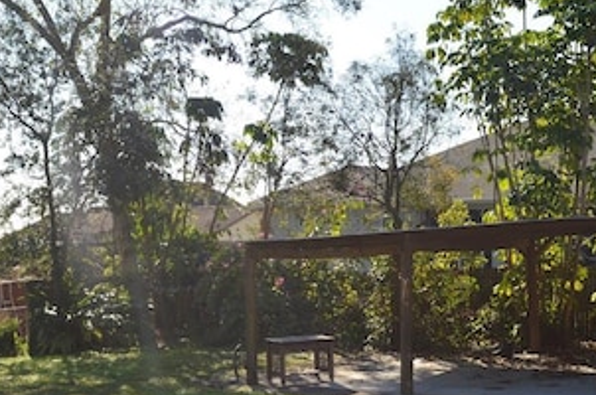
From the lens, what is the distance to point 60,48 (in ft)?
68.5

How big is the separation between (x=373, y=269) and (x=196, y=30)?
7.59m

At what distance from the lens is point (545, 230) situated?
10.7 m

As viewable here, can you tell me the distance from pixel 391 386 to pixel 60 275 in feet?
29.3

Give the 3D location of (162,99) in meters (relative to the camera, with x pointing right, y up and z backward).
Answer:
(-2.92, 2.10, -20.52)

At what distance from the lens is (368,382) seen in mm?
12615

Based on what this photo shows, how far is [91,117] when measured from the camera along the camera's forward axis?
19.1 metres

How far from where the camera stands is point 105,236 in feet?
68.1

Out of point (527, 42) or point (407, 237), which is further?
point (527, 42)

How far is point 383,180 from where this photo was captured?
25572mm

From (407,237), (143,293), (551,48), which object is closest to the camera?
(407,237)

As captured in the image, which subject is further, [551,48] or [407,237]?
[551,48]

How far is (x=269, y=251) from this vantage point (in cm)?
1291

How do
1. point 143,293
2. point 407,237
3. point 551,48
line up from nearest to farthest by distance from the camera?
point 407,237 → point 551,48 → point 143,293

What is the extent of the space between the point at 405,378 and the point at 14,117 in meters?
11.4

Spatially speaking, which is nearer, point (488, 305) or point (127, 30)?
point (488, 305)

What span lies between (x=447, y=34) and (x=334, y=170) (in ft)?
28.8

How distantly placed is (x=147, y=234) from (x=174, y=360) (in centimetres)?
491

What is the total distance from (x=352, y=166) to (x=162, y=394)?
44.1ft

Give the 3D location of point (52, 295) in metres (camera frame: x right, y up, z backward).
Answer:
(-4.89, -1.94, -18.53)

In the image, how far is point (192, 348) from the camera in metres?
17.8

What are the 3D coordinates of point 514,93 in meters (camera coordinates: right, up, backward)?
(3.35, 1.59, -14.92)

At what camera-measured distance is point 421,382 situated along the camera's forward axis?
12389mm
